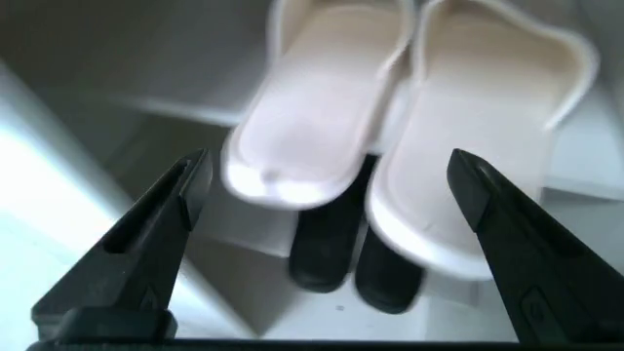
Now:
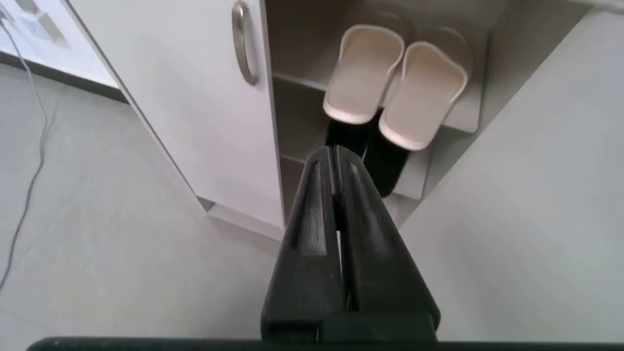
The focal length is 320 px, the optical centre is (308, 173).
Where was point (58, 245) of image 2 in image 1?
out of view
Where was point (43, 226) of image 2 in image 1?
out of view
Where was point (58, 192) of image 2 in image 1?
out of view
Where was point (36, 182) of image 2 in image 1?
out of view
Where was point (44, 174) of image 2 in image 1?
out of view
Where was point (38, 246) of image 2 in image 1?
out of view
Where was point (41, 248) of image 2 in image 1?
out of view
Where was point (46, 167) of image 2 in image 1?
out of view
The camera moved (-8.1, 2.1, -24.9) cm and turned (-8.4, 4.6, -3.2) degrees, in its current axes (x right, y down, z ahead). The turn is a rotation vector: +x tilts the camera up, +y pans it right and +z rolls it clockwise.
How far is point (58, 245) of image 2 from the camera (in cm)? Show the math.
In image 1: out of view, so can't triangulate
Estimated depth ≈ 103.9 cm
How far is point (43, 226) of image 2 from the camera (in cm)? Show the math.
In image 1: out of view, so can't triangulate
Estimated depth ≈ 105.7 cm
